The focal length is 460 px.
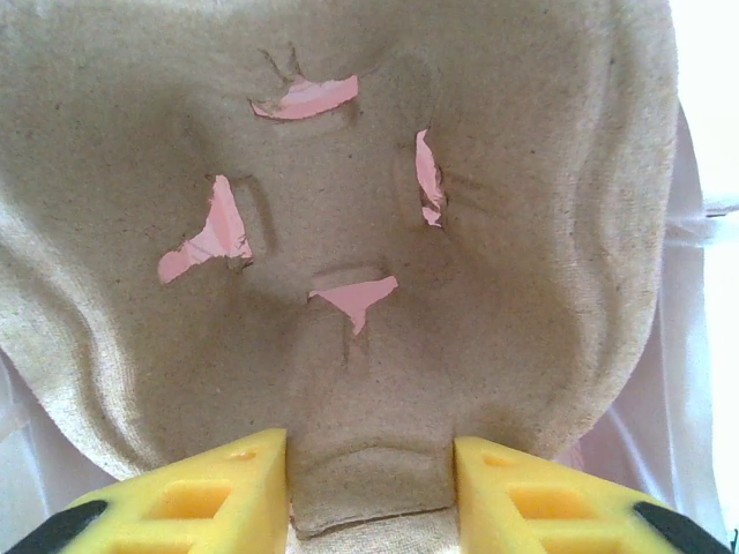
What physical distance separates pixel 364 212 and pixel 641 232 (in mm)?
75

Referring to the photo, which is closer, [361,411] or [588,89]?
[588,89]

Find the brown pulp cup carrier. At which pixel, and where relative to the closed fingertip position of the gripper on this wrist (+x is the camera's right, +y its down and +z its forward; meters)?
(371,208), offset (0.000, -0.057, 0.038)

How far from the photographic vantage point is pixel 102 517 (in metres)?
0.06

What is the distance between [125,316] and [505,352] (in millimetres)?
74

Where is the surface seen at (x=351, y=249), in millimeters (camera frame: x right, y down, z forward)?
(-5, -9, 134)

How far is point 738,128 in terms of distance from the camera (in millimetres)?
314

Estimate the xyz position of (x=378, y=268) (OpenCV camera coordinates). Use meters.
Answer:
(0.003, -0.004, 0.132)

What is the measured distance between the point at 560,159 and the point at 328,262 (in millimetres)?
77

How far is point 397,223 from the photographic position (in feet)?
0.43

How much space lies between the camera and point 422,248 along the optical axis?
0.13 metres

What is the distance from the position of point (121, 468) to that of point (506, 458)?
0.07 meters

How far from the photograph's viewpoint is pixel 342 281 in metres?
0.13

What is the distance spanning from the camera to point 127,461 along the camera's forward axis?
85 mm

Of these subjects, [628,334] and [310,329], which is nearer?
[628,334]

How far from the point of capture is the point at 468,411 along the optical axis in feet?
0.29

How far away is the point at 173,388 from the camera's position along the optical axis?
0.314 feet

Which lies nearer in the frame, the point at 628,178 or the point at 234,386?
the point at 628,178
